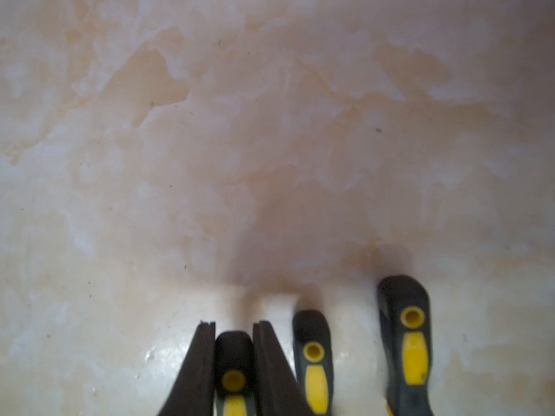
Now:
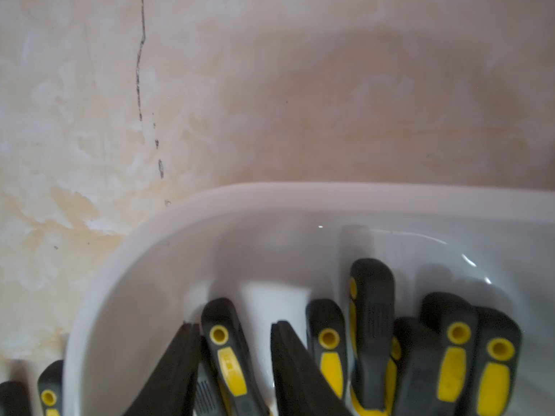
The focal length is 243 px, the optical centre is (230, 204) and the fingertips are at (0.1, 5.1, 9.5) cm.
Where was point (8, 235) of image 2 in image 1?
[306, 121]
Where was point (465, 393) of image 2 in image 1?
out of view
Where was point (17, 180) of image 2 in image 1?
[325, 43]
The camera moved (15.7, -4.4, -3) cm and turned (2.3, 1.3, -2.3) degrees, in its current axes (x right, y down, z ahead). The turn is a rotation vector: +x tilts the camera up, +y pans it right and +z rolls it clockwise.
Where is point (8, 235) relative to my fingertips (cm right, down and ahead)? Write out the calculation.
Same point in image 1: (306, 121)
Lens distortion: small
Corrected for the turn = (306, 121) rotated by (-2.3, -1.3, 2.3) degrees = (302, 135)
Shift in x = 302 - 8 = 294 px
Pixels from centre = 302 - 230 = 72 px
Depth = (focal length * move right - pixels from centre * move ahead) / shift = (243 * 15.7 - 72 * (-3)) / 294 = (3815.1 - (-216)) / 294 = 4031.1 / 294 = 13.7 cm
Right of the camera: about -12.6 cm
Down from the camera: about 1.6 cm
Offset = (right, down, depth) - fingertips = (-12.6, 1.6, 13.7) - (0.1, 5.1, 9.5) = (-12.7, -3.5, 4.2) cm
Between the fingers? no
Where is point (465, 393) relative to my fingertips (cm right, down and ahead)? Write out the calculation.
Same point in image 1: out of view, so can't triangulate
Depth by eye: about 9.6 cm
Right of the camera: about 9.3 cm
Down from the camera: about 7.0 cm
Offset = (right, down, depth) - fingertips = (9.3, 7.0, 9.6) - (0.1, 5.1, 9.5) = (9.2, 1.9, 0.1) cm
Between the fingers? no
